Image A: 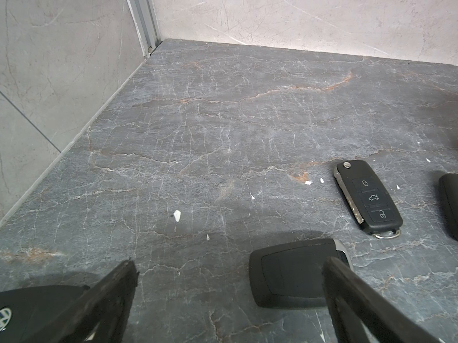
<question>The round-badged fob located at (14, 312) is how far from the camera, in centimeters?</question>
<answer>12.6 cm</answer>
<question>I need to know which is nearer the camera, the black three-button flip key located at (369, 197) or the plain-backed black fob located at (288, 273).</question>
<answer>the plain-backed black fob</answer>
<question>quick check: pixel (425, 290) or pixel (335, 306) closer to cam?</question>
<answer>pixel (335, 306)</answer>
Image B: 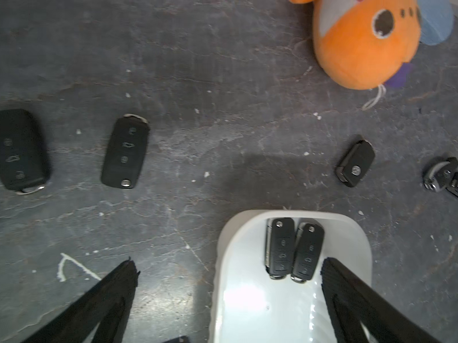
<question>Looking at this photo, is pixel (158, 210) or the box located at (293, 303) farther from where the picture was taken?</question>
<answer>the box located at (293, 303)</answer>
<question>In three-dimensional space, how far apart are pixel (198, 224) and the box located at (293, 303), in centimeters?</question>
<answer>15.5 cm</answer>
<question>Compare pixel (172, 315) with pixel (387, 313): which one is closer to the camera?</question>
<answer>pixel (387, 313)</answer>
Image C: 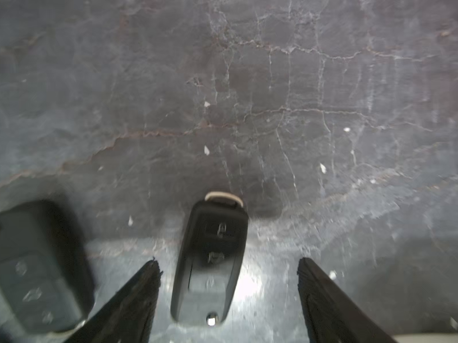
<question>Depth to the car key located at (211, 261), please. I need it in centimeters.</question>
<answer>10.1 cm</answer>
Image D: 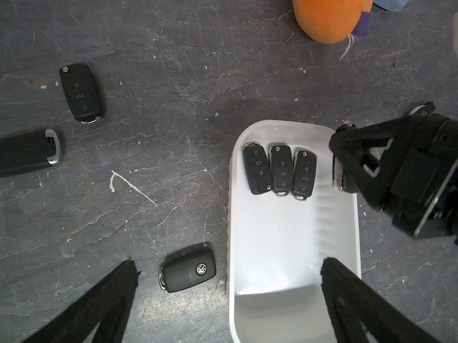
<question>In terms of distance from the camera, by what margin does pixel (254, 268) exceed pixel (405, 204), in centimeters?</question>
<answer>15.4 cm</answer>
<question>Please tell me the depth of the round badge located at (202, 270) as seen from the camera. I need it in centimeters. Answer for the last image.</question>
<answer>24.1 cm</answer>
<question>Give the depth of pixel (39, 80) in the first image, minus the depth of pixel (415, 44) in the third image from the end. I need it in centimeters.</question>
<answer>4.1 cm</answer>
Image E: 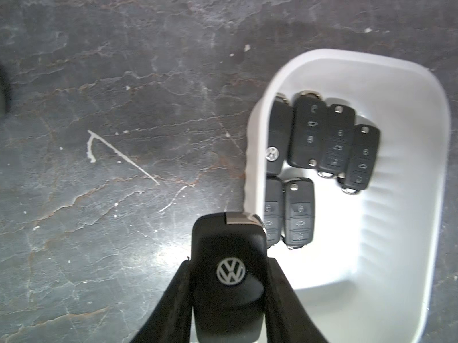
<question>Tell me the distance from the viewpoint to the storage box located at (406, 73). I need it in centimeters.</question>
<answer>14.3 cm</answer>
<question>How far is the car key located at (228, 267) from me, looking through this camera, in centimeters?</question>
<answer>7.9 cm</answer>
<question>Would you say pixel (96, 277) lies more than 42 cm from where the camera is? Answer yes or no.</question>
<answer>no</answer>
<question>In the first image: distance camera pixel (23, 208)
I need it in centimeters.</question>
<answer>18.2 cm</answer>
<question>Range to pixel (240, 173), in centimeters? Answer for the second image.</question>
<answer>23.2 cm</answer>
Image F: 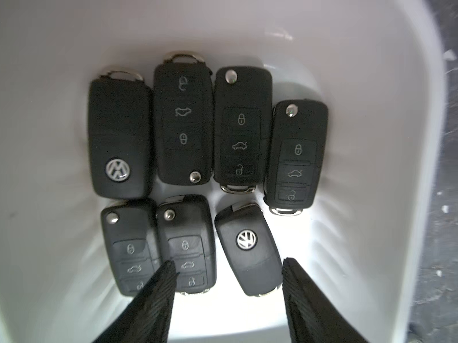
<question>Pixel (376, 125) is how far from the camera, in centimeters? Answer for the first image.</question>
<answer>23.6 cm</answer>
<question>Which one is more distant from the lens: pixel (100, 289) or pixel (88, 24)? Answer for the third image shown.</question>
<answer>pixel (100, 289)</answer>
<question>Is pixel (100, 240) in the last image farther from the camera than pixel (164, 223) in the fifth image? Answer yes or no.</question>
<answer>no</answer>
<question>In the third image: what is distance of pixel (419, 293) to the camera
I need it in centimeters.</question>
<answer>13.9 cm</answer>
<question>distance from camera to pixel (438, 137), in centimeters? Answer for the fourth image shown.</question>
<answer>10.6 cm</answer>
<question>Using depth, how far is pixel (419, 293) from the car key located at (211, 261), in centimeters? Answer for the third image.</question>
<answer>15.4 cm</answer>
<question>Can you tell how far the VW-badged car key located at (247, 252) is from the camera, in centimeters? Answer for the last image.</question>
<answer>12.4 cm</answer>
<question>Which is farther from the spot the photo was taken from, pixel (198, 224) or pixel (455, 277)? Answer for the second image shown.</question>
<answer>pixel (455, 277)</answer>
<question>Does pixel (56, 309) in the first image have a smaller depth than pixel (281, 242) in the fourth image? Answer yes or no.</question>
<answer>yes</answer>
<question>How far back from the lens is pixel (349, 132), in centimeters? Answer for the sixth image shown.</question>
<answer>9.9 cm</answer>
